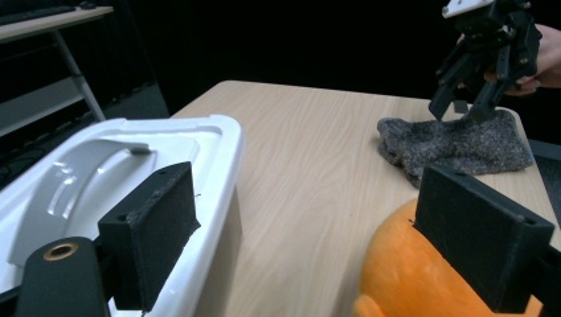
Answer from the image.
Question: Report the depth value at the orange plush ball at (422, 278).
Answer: About 17.6 cm

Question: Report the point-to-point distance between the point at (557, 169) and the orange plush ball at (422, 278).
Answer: About 156.0 cm

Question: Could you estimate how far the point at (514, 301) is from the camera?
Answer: About 6.7 cm

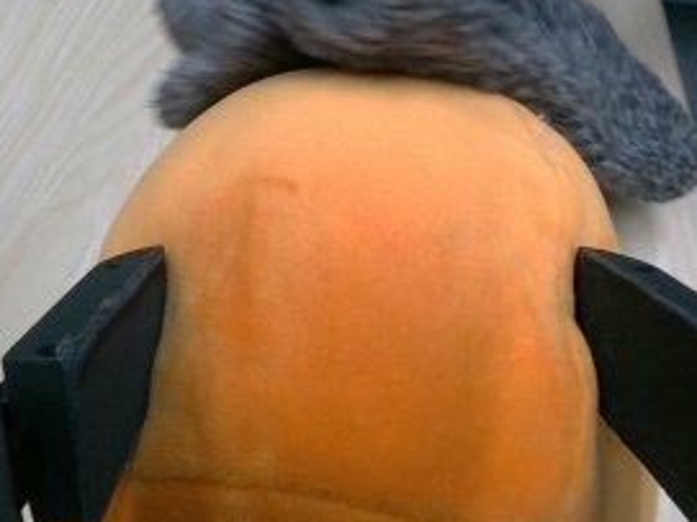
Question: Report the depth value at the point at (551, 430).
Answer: About 7.7 cm

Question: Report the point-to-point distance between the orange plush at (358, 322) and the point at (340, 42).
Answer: About 5.0 cm

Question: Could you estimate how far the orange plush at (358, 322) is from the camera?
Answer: About 8.1 cm

